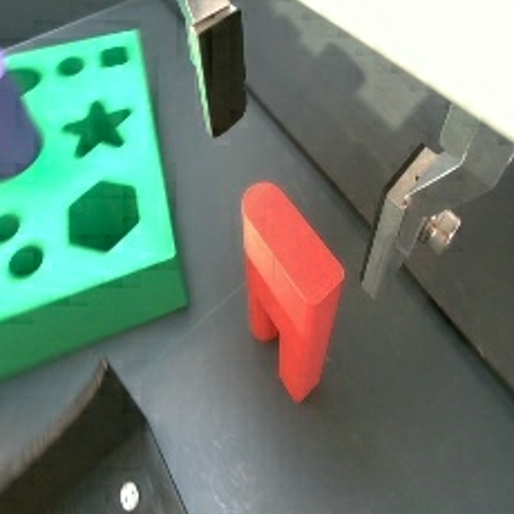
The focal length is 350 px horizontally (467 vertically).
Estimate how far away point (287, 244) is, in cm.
17.3
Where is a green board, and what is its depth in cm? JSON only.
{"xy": [88, 251], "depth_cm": 23.0}
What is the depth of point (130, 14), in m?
0.467
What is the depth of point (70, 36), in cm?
43.9
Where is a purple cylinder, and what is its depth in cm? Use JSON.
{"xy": [18, 137], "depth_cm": 25.2}
